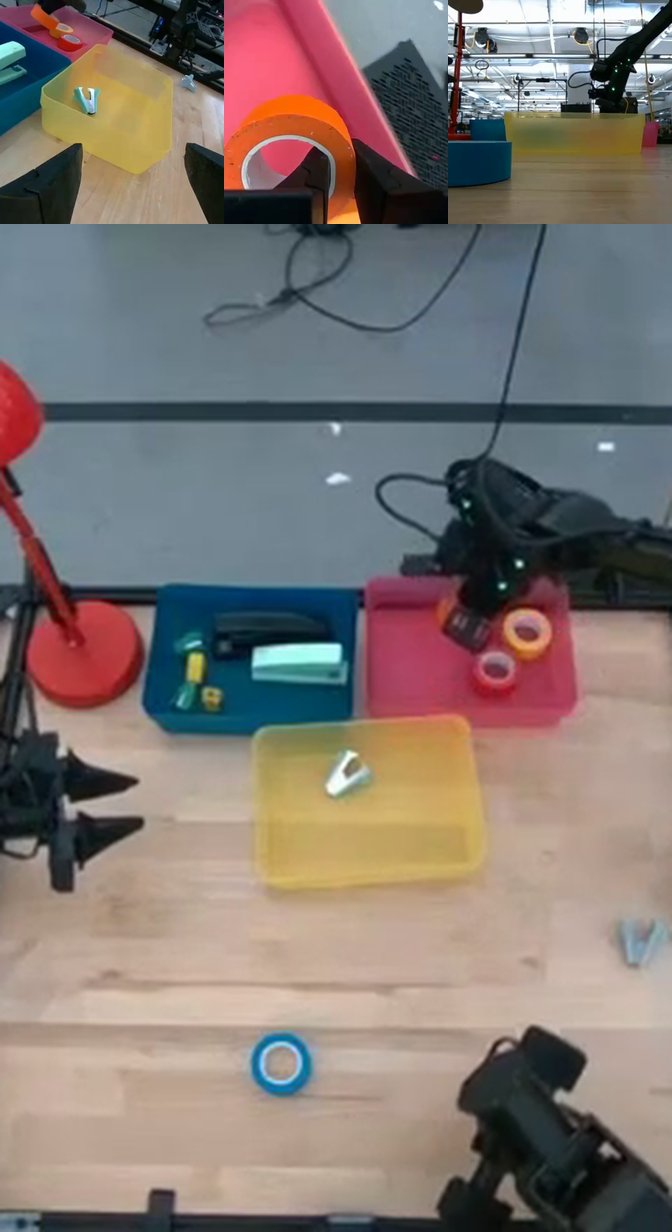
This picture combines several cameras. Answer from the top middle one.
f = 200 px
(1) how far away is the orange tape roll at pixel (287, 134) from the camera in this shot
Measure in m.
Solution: 0.080 metres
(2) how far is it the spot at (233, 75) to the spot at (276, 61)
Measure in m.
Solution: 0.034 metres
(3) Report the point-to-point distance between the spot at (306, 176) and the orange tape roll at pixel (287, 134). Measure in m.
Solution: 0.022 metres
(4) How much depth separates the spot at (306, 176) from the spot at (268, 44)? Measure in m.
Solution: 0.085 metres
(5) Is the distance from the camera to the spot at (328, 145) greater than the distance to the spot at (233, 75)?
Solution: nope
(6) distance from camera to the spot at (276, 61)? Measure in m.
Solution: 0.150 metres
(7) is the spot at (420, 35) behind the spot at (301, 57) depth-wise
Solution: yep
